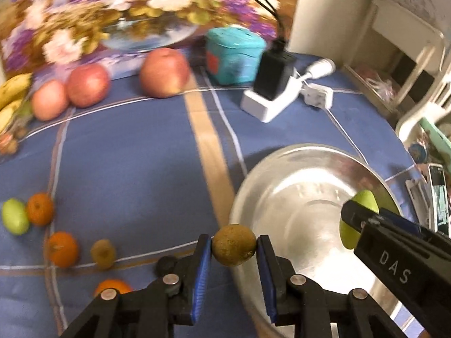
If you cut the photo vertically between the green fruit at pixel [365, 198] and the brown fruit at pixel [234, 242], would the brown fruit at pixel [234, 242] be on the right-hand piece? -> No.
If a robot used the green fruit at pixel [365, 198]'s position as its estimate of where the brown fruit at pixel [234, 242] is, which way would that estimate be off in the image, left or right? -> Right.
